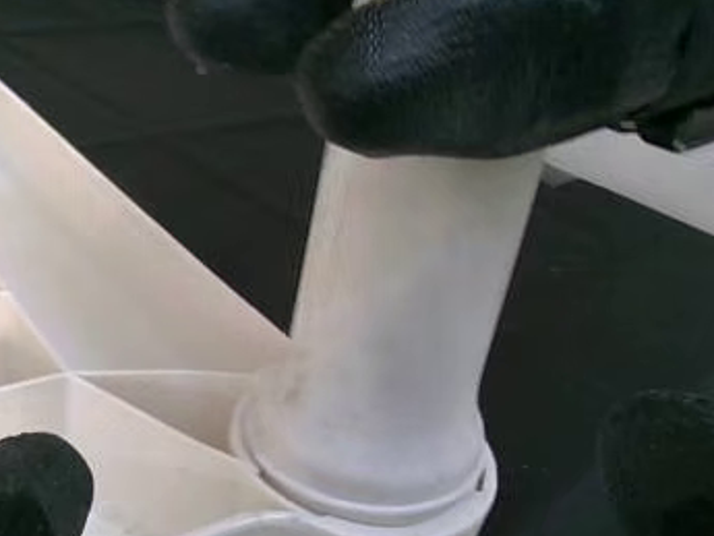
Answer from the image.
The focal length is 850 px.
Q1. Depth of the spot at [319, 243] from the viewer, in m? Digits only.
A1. 0.156

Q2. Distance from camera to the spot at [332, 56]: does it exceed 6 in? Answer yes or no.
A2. no

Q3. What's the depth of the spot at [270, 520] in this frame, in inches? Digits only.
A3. 6.0

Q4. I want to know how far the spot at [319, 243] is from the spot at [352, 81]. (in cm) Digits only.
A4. 6.8

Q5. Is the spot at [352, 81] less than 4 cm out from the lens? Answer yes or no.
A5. no

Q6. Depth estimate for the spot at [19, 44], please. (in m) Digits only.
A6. 0.502

